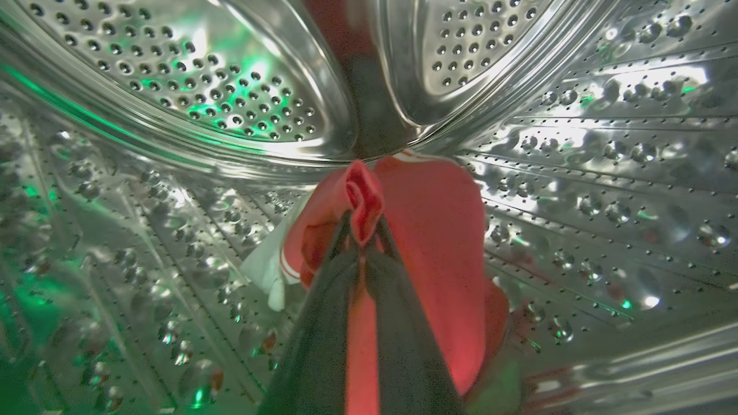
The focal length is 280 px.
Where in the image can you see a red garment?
[438,230]

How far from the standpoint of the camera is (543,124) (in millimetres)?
276

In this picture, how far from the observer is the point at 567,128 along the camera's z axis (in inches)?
10.15

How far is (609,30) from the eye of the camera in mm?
249

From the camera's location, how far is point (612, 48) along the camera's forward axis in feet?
0.808

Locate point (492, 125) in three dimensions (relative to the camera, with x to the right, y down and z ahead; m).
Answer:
(0.139, -0.084, 0.312)

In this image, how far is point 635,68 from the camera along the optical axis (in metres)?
0.229

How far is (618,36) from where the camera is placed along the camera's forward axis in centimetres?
24.3

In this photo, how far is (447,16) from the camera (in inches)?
10.33

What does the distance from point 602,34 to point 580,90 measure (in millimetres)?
56

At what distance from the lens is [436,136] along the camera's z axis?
1.119 ft

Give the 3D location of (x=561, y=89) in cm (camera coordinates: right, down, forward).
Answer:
(19.3, -11.0, 27.3)
